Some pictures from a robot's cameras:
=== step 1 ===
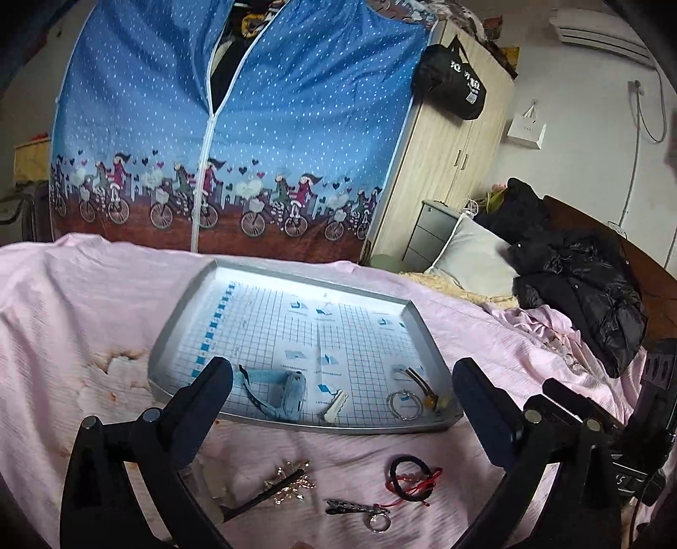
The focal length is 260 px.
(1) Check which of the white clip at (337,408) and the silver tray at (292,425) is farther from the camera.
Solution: the white clip
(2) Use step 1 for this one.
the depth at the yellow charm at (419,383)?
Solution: around 12.9 inches
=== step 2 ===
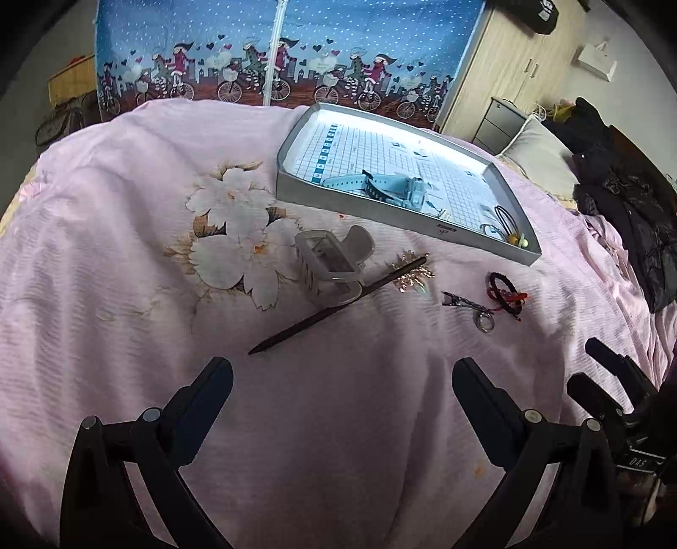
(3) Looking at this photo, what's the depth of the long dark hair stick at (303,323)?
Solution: around 6.9 inches
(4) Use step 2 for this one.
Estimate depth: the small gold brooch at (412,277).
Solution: around 9.1 inches
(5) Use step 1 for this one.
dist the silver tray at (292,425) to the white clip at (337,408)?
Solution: around 2.6 inches
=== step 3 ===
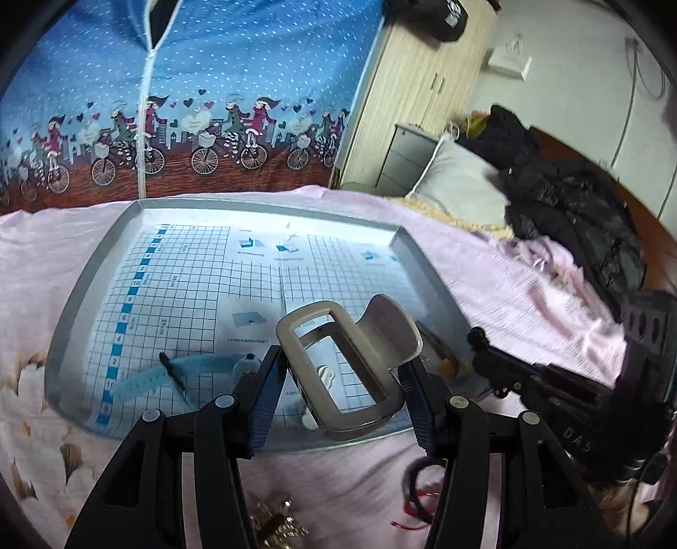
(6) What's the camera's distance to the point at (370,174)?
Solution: around 46.3 inches
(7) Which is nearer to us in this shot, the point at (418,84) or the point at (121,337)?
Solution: the point at (121,337)
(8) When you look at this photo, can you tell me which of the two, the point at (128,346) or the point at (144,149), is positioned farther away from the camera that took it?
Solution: the point at (144,149)
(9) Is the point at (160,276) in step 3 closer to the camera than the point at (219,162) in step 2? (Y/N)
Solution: Y
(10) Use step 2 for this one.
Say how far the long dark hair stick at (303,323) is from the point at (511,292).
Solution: around 9.3 inches
